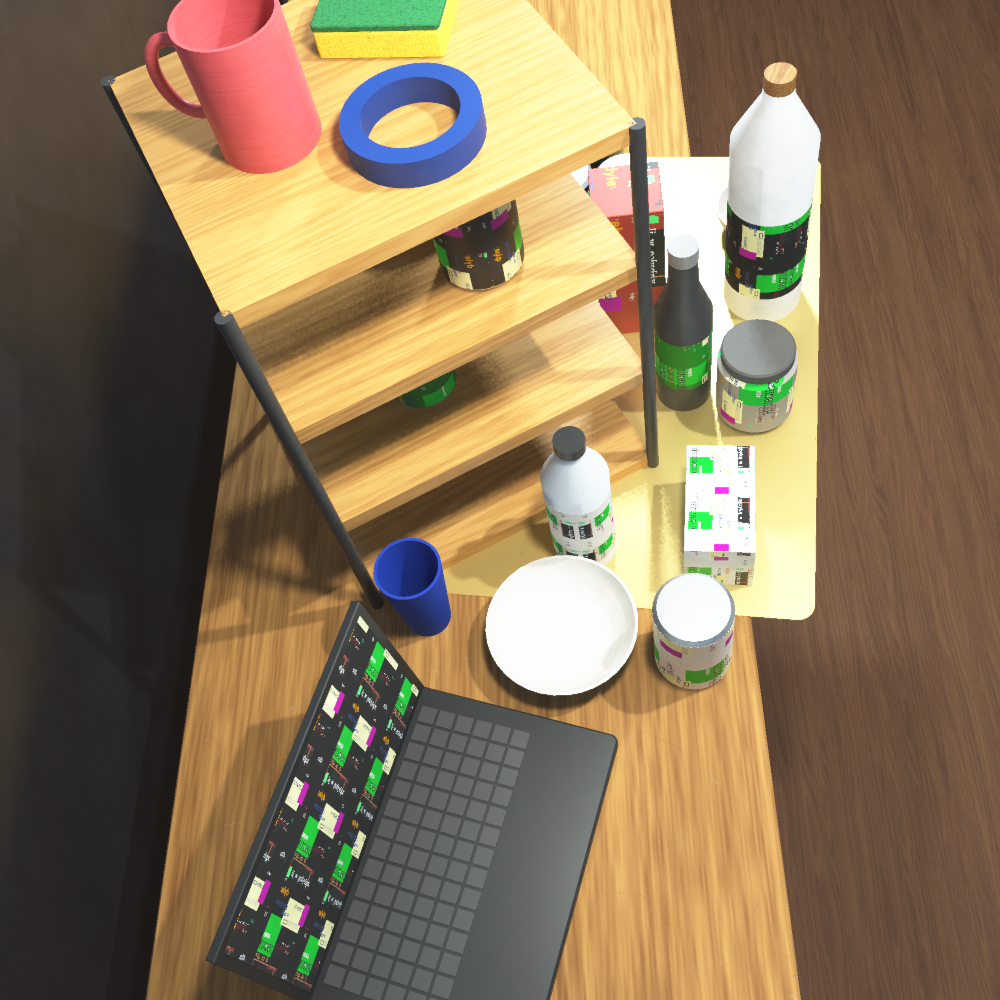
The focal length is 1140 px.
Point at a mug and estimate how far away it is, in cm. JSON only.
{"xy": [241, 80], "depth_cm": 79.2}
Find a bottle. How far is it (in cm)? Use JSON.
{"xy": [578, 498], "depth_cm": 105.4}
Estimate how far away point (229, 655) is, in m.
1.186
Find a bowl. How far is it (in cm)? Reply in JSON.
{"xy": [561, 625], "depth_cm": 114.4}
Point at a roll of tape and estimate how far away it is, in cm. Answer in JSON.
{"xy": [427, 155], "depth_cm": 81.4}
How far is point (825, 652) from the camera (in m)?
1.867
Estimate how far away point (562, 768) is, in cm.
106.2
